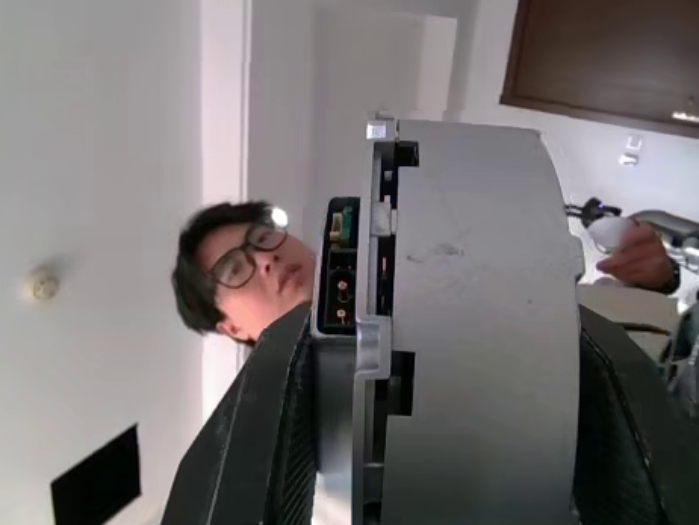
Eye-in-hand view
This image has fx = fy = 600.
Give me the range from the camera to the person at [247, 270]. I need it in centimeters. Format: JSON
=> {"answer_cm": 87.3}
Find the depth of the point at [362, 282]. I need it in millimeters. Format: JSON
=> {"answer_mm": 81}
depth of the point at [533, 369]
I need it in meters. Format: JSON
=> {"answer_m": 0.074}
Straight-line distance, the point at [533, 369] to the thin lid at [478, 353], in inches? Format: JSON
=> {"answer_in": 0.3}
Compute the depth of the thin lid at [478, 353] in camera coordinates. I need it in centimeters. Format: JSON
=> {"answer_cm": 7.5}
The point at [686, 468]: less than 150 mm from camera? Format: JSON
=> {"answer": true}
